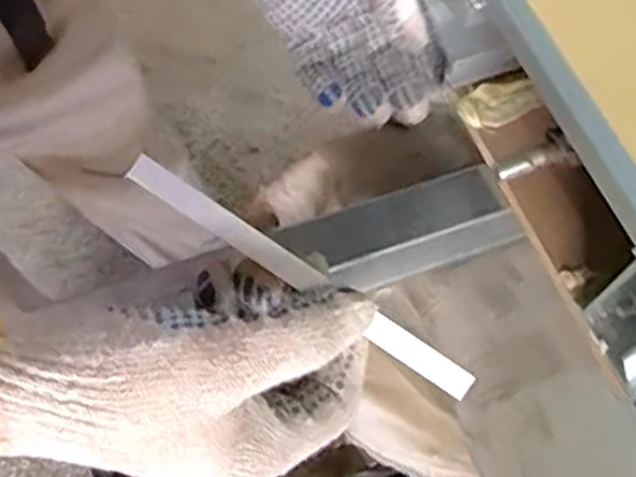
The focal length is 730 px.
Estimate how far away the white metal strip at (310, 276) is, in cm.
29.0
